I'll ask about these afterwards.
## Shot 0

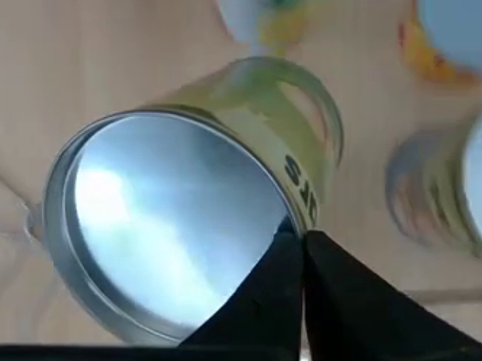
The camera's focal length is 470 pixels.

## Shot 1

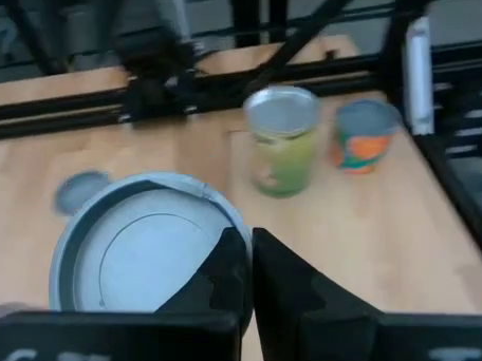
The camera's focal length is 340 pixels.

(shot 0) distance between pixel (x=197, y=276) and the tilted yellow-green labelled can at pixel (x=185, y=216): 1.8 cm
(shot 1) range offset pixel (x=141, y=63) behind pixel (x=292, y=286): 40.0 cm
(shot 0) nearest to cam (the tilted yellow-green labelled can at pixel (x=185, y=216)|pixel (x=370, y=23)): The tilted yellow-green labelled can at pixel (x=185, y=216)
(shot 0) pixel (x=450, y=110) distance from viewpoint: 24.6 cm
